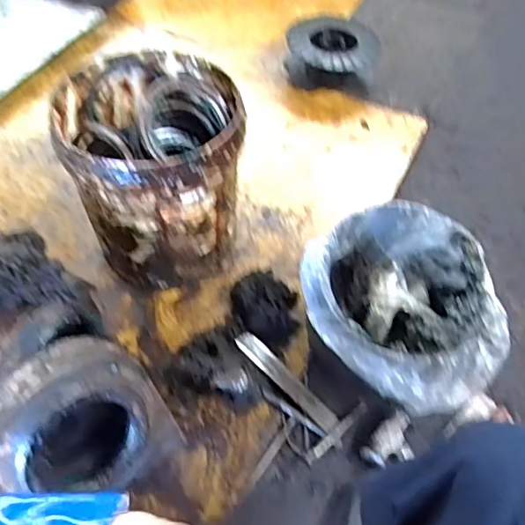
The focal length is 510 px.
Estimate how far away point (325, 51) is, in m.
1.353
